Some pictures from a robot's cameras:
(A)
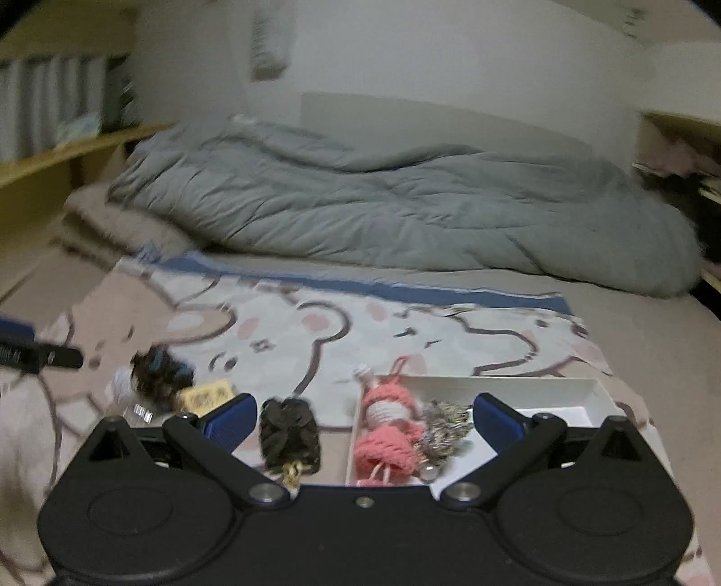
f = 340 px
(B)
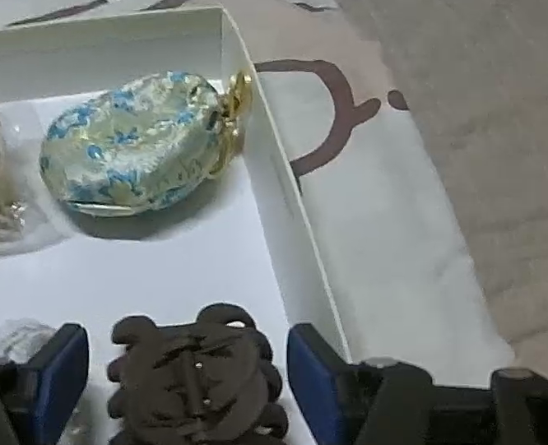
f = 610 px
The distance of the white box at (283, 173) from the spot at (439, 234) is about 8 centimeters.
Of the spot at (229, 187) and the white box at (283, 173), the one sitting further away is the spot at (229, 187).
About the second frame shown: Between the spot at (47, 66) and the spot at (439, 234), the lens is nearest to the spot at (439, 234).
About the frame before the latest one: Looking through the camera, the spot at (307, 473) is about 30 centimeters away.
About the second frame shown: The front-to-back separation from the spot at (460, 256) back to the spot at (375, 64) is 6 centimeters.
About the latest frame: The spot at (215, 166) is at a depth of 30 centimeters.
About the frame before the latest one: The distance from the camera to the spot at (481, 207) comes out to 76 centimeters.
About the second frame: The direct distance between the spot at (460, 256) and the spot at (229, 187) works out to 12 centimeters.
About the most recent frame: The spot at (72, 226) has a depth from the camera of 28 centimeters.
